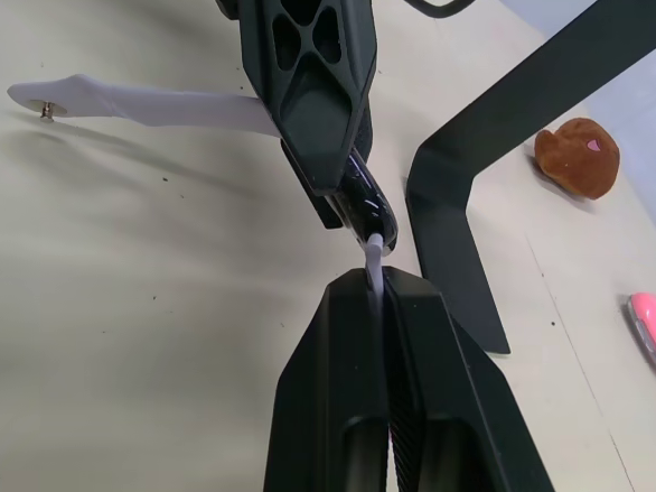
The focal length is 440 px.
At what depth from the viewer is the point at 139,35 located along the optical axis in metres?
0.191

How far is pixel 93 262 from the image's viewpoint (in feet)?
0.439

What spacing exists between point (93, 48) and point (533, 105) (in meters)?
0.205

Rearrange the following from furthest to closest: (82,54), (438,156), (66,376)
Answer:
(438,156), (82,54), (66,376)

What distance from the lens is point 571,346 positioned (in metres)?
0.291

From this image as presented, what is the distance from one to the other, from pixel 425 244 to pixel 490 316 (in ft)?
0.184

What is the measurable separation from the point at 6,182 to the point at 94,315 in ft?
0.162

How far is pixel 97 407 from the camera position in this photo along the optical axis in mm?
117

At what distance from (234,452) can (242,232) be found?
0.079m

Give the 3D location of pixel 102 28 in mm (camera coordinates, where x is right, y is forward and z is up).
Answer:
(-96, 179, 92)

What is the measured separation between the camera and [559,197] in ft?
1.383

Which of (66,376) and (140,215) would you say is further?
(140,215)

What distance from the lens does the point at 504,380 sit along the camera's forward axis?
0.220 feet

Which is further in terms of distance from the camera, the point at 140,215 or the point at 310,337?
the point at 140,215

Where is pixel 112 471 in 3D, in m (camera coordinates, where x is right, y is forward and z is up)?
(-0.055, 0.112, -0.058)

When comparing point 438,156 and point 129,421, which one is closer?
point 129,421

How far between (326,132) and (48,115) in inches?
4.30

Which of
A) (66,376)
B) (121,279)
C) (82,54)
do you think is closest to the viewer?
(66,376)

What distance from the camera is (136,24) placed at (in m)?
0.193

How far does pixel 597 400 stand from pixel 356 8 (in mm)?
294

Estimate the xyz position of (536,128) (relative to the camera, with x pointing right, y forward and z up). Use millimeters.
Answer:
(112, 231, 63)

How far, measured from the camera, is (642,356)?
0.353 meters

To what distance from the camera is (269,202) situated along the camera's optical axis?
0.620ft
